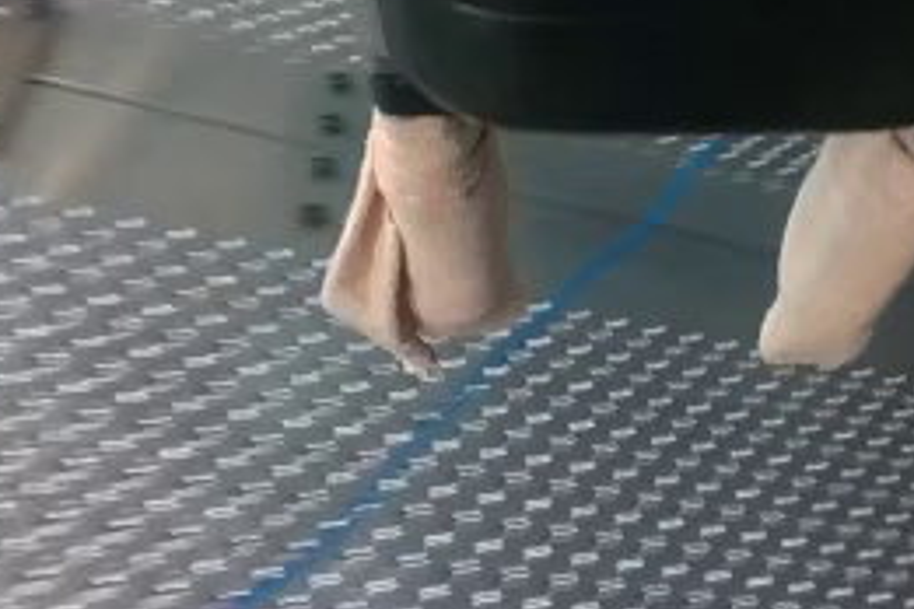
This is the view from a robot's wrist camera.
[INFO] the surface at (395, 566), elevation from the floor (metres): 0.000
